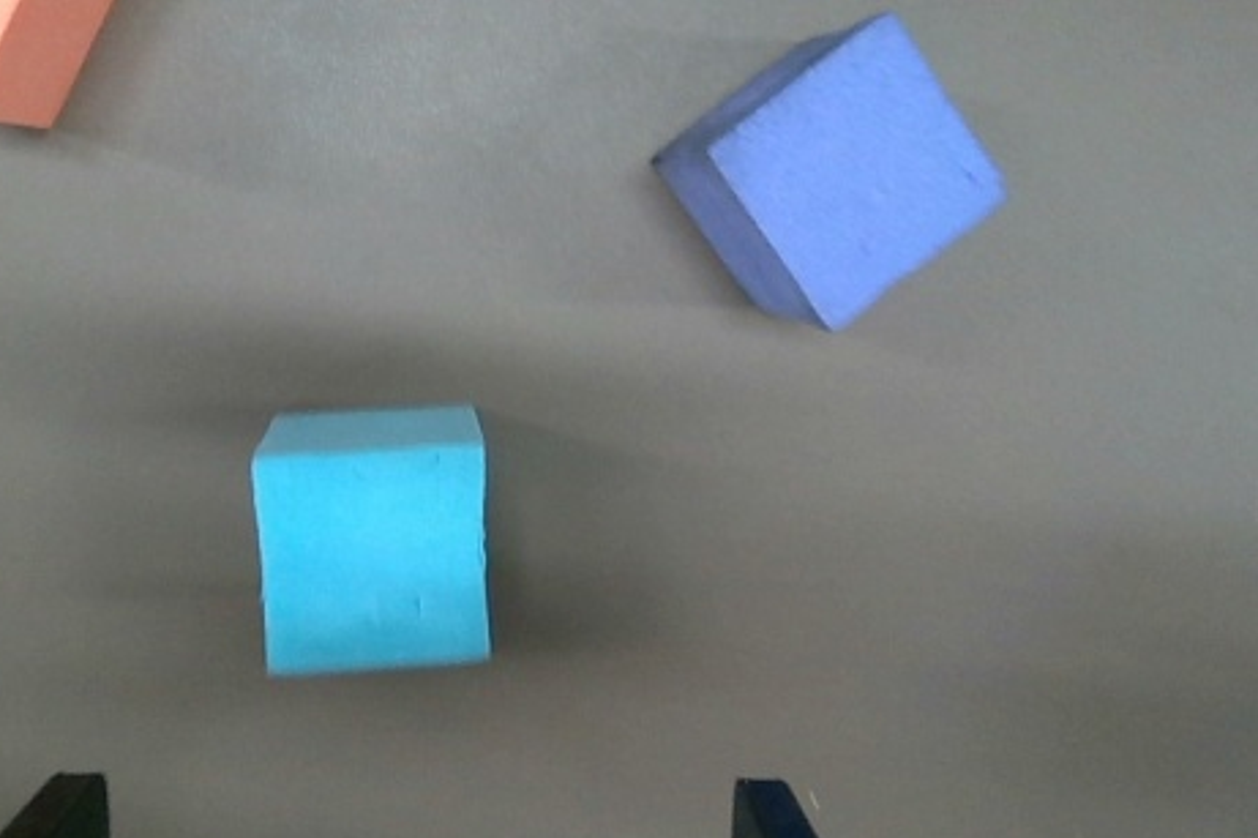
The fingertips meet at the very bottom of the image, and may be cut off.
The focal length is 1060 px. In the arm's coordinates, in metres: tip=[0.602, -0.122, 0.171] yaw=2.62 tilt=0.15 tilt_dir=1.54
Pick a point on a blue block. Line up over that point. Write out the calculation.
Blue block: pixel (369, 492)
Going straight down, the gripper lands at: (420, 544)
Offset right in the picture ≈ -0.013 m
Offset up in the picture ≈ 0.014 m
Picture right, in the arm's axes = (cos(yaw), sin(yaw)) = (cos(2.62), sin(2.62)) = (-0.867, 0.498)
Picture up, in the arm's axes = (-sin(yaw), cos(yaw)) = (-0.498, -0.867)
Move = offset right × picture right + offset up × picture up = -0.013 × (-0.867, 0.498) + 0.014 × (-0.498, -0.867) = (0.004, -0.019) m
Goal = tip + move = (0.602, -0.122) + (0.004, -0.019) = (0.606, -0.141) m
Distance to move = √(0.004² + (-0.019)²) = 0.019 m
Lined up before the move (within 0.02 m)? 0.019 < 0.02, so yes
